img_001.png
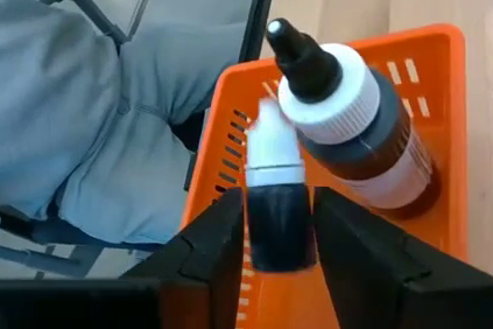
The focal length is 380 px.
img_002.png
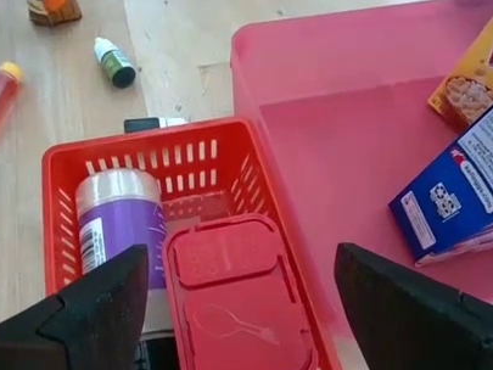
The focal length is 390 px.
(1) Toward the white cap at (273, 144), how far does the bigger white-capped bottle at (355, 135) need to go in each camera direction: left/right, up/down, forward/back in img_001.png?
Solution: left by 2.6 centimetres, down by 0.2 centimetres, back by 1.4 centimetres
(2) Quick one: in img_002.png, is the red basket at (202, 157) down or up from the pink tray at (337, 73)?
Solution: down
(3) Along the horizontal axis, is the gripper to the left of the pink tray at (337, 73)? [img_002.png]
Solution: yes
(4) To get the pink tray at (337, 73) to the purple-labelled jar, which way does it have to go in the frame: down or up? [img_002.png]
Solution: down
